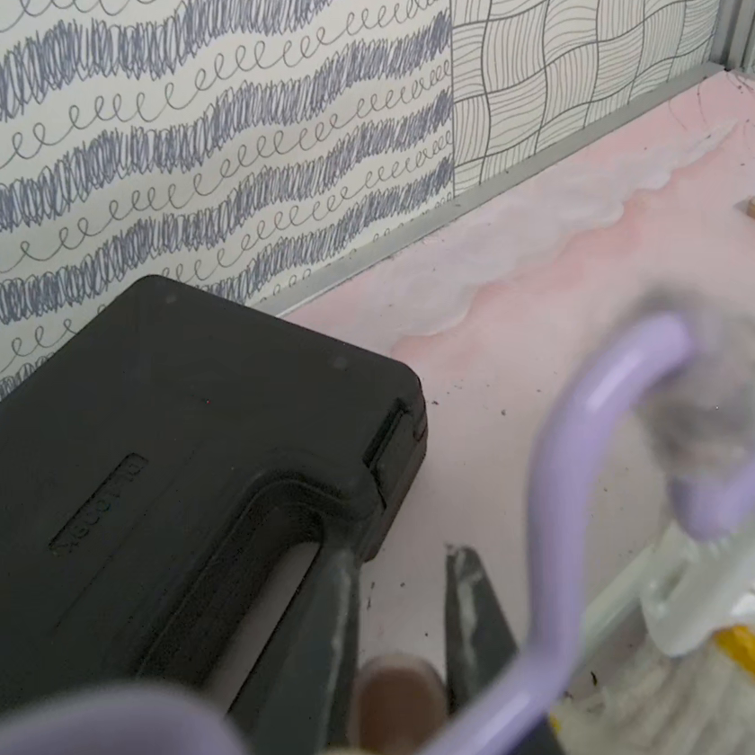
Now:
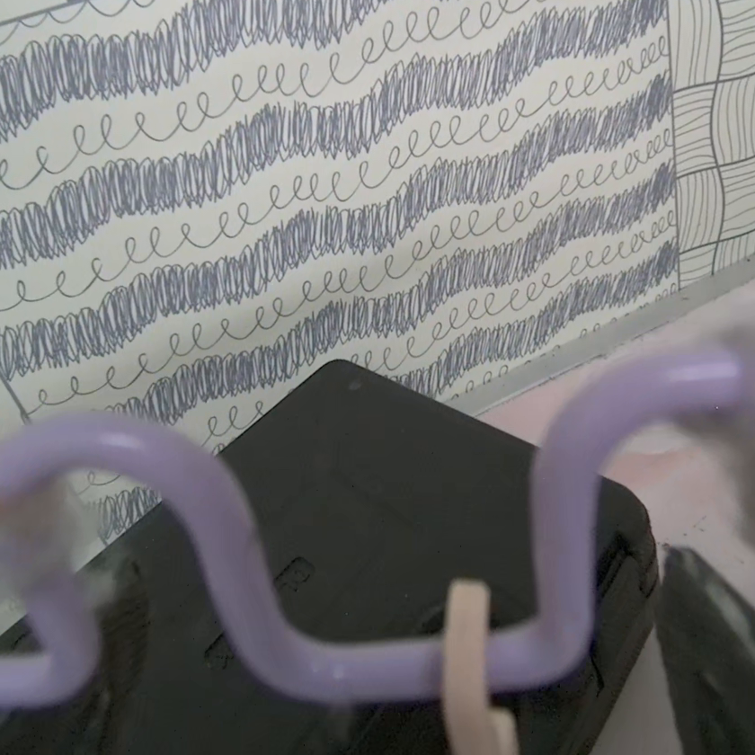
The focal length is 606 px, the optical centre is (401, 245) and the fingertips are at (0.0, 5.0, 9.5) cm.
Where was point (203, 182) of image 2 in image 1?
out of view
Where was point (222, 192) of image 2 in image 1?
[14, 112]
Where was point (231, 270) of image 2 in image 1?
[29, 191]
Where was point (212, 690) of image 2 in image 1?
[59, 573]
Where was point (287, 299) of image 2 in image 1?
[92, 219]
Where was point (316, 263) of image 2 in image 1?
[123, 183]
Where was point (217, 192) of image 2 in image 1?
[7, 112]
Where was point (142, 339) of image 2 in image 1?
out of view
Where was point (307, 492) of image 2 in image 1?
[131, 398]
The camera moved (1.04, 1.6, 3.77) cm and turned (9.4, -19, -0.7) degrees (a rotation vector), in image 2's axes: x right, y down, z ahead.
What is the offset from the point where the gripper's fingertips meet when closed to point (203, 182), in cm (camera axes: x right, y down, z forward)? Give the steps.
Match in image 1: out of view, so can't triangulate
Depth: about 30.9 cm
Right of the camera: about -10.1 cm
Down from the camera: about -3.0 cm
From the fingertips = (right, down, depth) - fingertips = (-10.1, -3.0, 30.9) - (0.0, 5.0, 9.5) = (-10.1, -8.0, 21.4) cm
Between the fingers? no
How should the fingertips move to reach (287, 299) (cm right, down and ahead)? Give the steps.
Match in image 1: (92, 219)
Lens distortion: small
With the camera's turn undone = (92, 219) rotated by (-9.4, 19, 0.7) degrees = (315, 315)
Disparity in x = 315 - 287 = 28 px
Pixels from centre = 315 - 401 = -86 px
Depth = (focal length * move right - pixels from centre * move ahead) / disparity = (606 * 1.04 - (-86) * 3.77) / 28 = (630.24 - (-324.22)) / 28 = 954.46 / 28 = 34.1 cm
Right of the camera = (x - centre x) * depth / focal length = (287 - 401) * 34.1 / 606 = -6.4 cm
Down from the camera = (y - centre y) * depth / focal length = (299 - 245) * 34.1 / 606 = 3.0 cm
From the fingertips = (right, down, depth) - fingertips = (-6.4, 3.0, 34.1) - (0.0, 5.0, 9.5) = (-6.4, -2.0, 24.6) cm
Between the fingers? no
